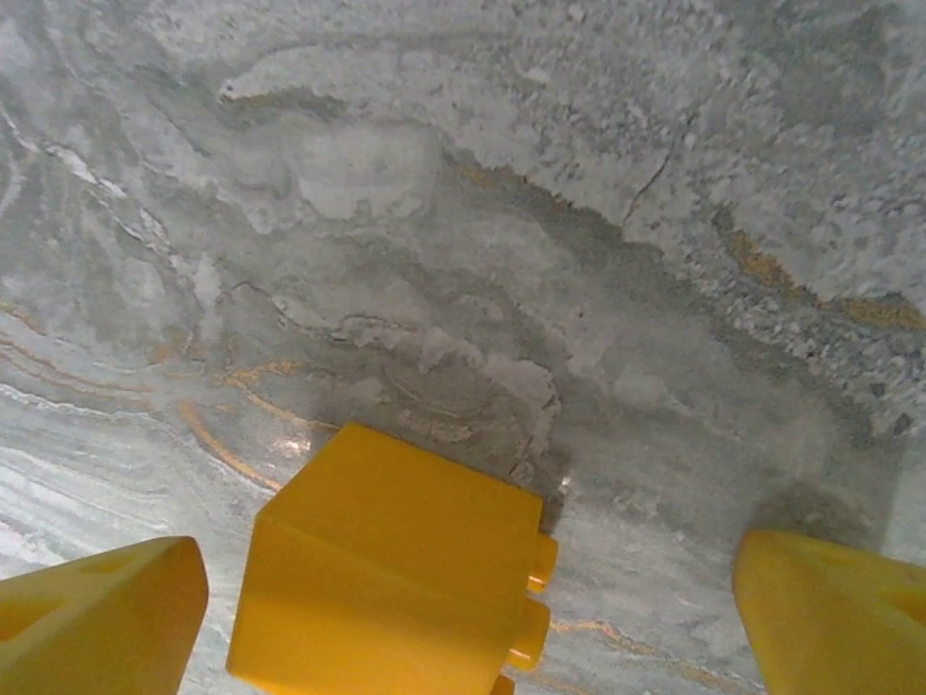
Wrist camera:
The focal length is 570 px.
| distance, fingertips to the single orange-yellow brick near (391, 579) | 22 mm |
